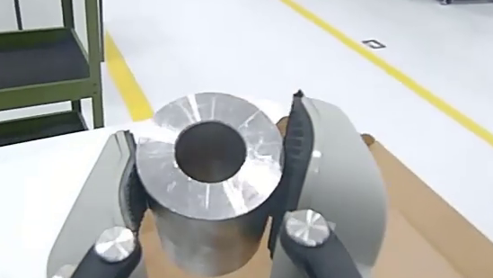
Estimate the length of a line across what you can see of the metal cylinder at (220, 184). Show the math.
True size ≈ 3.4 cm
Opposite edges: (142, 184), (277, 184)
Size in the image = 277 − 142 = 135 px
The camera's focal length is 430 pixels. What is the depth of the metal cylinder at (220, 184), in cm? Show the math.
Distance = focal length × true size ÷ size in the image = 430 × 3.4 ÷ 135 = 10.8 cm
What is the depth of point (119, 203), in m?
0.100
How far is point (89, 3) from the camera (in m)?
0.970
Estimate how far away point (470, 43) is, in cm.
256.3
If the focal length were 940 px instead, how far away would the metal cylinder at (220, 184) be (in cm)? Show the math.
Distance = focal length × true size ÷ size in the image = 940 × 3.4 ÷ 135 = 23.7 cm
